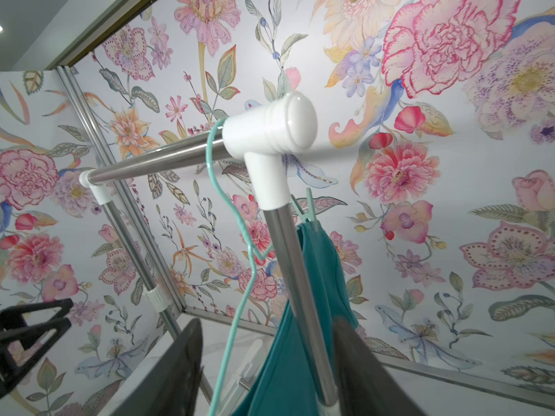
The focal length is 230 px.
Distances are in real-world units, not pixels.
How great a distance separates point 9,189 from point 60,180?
0.114m

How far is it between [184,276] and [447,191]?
920 millimetres

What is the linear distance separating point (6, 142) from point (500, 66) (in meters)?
1.090

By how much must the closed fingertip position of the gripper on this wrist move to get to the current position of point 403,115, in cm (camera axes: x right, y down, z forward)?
(22.8, -20.2, 32.6)

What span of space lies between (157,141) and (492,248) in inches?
33.36

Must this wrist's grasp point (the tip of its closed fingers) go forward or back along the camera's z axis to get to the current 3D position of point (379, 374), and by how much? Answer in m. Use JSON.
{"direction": "back", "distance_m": 0.029}

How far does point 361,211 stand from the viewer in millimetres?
537

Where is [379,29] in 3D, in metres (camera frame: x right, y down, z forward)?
(0.165, -0.273, 0.379)

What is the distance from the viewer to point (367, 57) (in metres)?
0.402

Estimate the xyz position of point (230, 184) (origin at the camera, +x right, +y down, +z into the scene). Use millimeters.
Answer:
(-134, -62, 648)

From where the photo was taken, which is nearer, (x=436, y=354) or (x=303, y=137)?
(x=303, y=137)

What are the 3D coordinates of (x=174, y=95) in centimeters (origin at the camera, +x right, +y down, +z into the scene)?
(-27.2, -27.6, 58.9)

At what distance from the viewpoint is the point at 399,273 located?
573mm

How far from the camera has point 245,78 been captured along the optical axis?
498mm

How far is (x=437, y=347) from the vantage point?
0.625 m

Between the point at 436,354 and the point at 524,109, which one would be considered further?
the point at 436,354

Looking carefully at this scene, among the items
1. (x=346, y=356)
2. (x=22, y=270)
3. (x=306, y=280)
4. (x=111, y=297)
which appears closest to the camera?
(x=346, y=356)

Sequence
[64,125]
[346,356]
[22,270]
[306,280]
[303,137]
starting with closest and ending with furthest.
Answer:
[346,356], [303,137], [306,280], [22,270], [64,125]

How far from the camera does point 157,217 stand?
2.794 feet

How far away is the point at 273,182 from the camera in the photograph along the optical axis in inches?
5.94

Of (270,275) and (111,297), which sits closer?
(270,275)

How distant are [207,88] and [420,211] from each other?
21.21 inches

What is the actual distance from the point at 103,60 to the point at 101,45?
0.034 meters

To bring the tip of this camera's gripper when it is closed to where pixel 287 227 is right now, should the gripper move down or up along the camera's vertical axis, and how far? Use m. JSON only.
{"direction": "up", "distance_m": 0.035}

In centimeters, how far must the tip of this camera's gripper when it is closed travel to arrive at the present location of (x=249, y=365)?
75.4

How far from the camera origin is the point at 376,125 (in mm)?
445

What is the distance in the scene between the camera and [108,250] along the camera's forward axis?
813 mm
